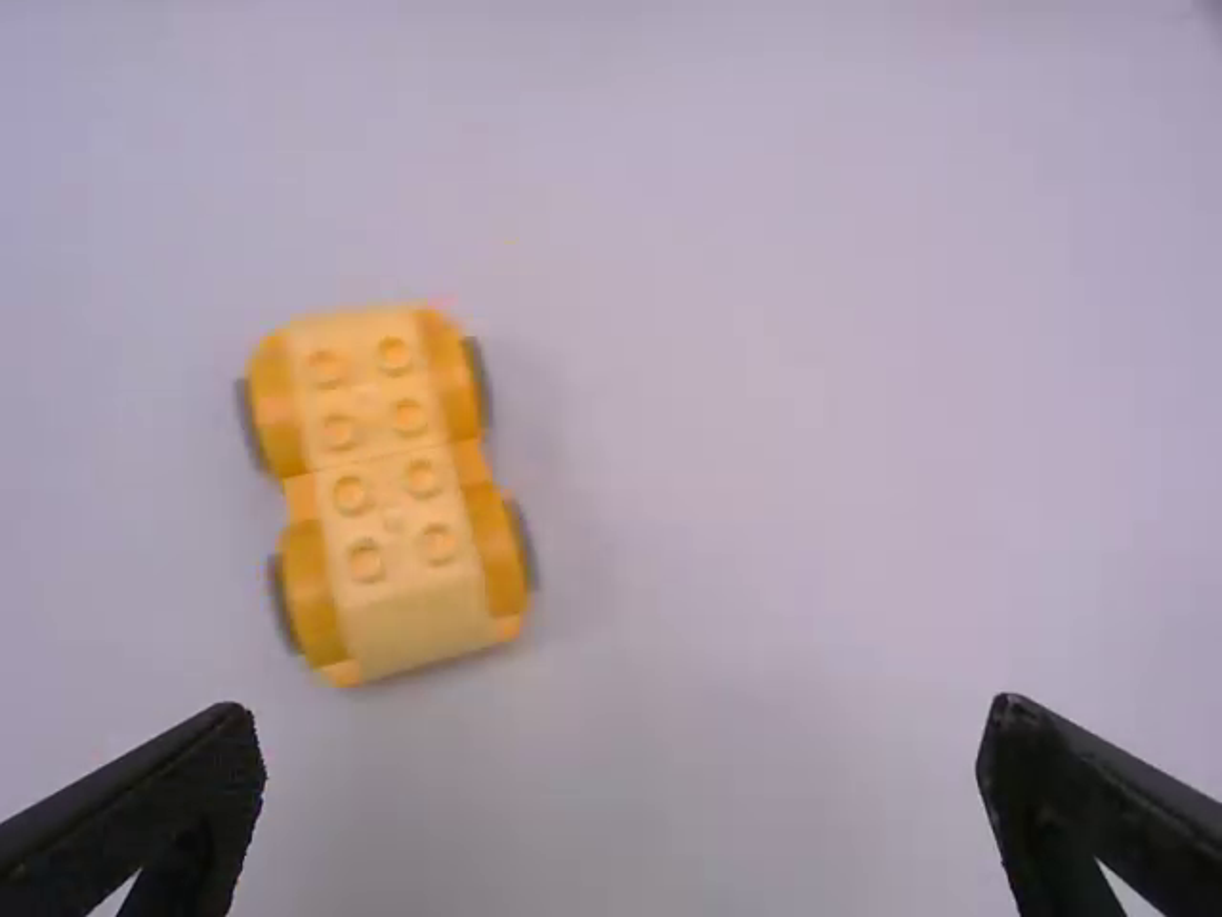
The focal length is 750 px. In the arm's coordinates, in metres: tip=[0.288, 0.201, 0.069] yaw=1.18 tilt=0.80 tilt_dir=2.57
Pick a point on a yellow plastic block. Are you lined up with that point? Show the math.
Yellow plastic block: at (401, 558)
Spot straight below the gripper: (543, 734)
Offset right in the image ≈ -0.036 m
Offset up in the image ≈ 0.038 m
Image right, in the arm's axes = (cos(yaw), sin(yaw)) = (cos(1.18), sin(1.18)) = (0.381, 0.925)
Image up, in the arm's axes = (-sin(yaw), cos(yaw)) = (-0.925, 0.381)
Move = offset right × image right + offset up × image up = -0.036 × (0.381, 0.925) + 0.038 × (-0.925, 0.381) = (-0.049, -0.019) m
New position = tip + move = (0.288, 0.201) + (-0.049, -0.019) = (0.239, 0.182) m
Distance to move = √((-0.049)² + (-0.019)²) = 0.053 m
Lined up (within 0.02 m)? 0.053 ≥ 0.02, so no
